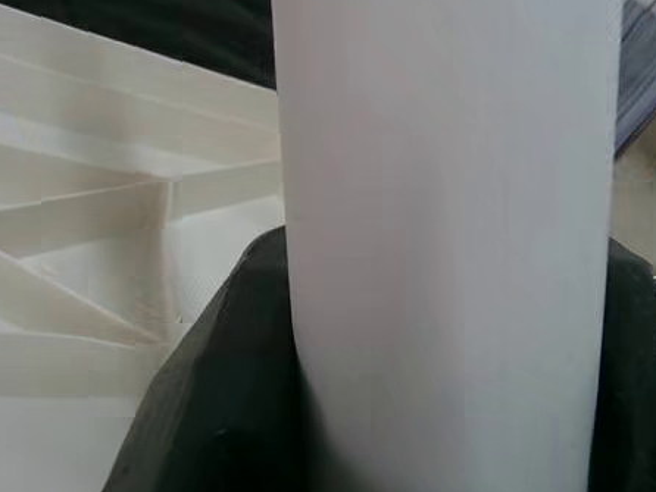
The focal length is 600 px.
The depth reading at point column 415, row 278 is 6 centimeters.
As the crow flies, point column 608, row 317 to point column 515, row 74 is 3 centimeters.
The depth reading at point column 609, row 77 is 6 centimeters.
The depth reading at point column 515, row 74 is 5 centimeters.
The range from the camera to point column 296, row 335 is 7 centimeters.
